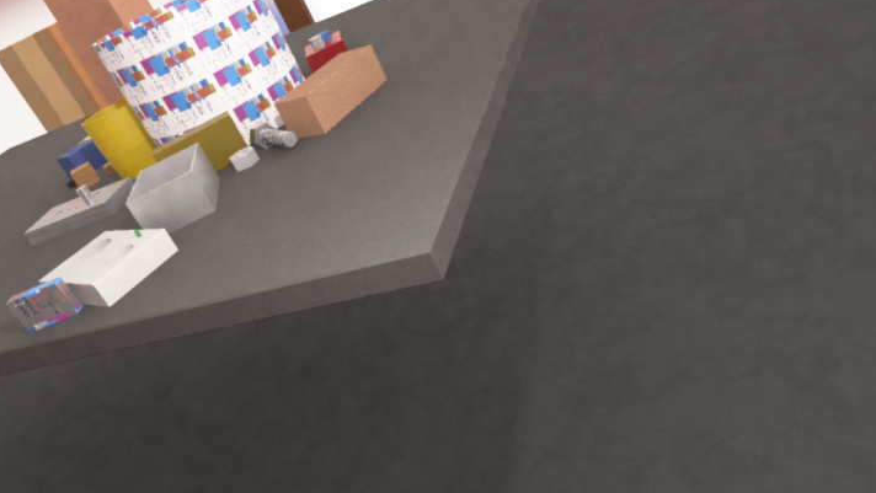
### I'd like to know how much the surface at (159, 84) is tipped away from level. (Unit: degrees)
90°

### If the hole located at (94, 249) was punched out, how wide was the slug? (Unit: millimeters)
40 mm

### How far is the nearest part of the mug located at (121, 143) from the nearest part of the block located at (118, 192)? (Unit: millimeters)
56 mm

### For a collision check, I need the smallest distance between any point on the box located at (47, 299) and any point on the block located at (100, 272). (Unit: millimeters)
4 mm

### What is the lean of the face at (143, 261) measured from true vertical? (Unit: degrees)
0°

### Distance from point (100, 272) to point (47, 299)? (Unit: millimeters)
60 mm

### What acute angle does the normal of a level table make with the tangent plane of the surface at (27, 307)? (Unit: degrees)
0°

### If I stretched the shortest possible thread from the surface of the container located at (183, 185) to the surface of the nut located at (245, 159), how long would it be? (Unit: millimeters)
23 mm

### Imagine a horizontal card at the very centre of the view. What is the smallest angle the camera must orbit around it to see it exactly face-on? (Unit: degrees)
63°

